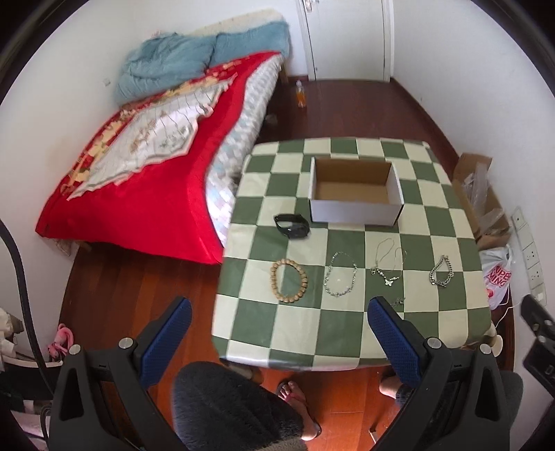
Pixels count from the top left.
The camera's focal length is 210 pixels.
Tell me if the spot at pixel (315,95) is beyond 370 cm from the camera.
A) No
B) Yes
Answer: A)
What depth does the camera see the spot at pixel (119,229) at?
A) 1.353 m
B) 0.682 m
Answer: B)
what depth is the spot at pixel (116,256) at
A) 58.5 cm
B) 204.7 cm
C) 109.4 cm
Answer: C)
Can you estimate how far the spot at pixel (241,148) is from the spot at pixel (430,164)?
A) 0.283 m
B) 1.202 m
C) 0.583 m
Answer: C)
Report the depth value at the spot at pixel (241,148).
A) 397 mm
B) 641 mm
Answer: B)
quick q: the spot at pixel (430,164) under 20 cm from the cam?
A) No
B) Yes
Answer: A)
